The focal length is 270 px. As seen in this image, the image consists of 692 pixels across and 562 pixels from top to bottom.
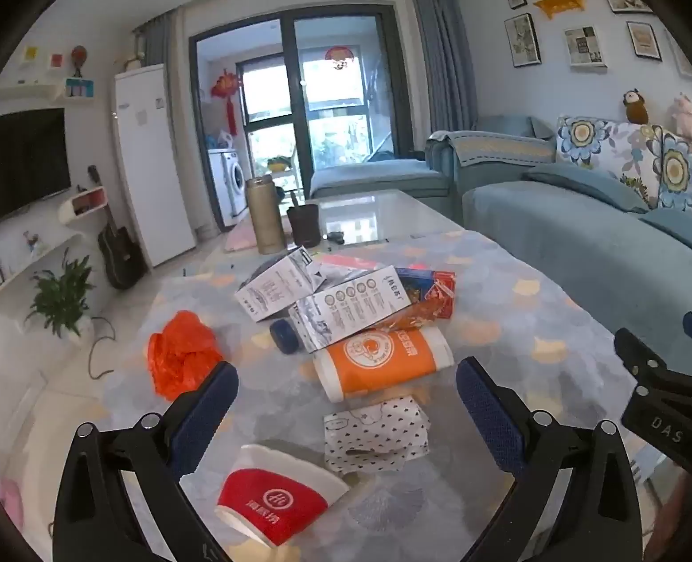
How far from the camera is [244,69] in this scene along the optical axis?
2800 millimetres

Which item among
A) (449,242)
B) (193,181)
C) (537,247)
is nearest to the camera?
(449,242)

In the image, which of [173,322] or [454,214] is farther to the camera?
[454,214]

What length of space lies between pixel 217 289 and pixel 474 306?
0.451 m

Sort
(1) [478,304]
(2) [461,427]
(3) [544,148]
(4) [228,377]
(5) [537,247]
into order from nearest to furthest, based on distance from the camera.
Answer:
(4) [228,377] < (2) [461,427] < (1) [478,304] < (5) [537,247] < (3) [544,148]

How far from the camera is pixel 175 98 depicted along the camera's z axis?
1.663m

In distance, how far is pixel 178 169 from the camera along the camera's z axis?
6.343 ft

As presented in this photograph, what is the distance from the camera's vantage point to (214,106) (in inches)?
117.47

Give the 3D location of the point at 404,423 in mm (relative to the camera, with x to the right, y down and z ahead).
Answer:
(48, 117, 199)

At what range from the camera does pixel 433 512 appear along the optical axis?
0.135 metres

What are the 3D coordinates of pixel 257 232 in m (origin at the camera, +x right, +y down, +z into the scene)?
(-0.204, -0.112, 0.602)

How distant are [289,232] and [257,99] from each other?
3.621 meters

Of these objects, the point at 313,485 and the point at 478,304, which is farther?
the point at 478,304

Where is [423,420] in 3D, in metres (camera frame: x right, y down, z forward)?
(0.064, 0.115, 0.199)

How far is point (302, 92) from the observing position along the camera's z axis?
6.594ft

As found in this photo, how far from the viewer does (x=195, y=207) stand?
7.283 feet

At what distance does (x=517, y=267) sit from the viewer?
42.2cm

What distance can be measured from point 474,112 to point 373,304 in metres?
2.623

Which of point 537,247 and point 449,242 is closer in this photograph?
point 449,242

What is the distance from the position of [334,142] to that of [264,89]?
1322 millimetres

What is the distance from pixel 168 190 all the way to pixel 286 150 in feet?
6.836

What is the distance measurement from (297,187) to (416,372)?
3.569 metres

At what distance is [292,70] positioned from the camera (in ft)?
6.210
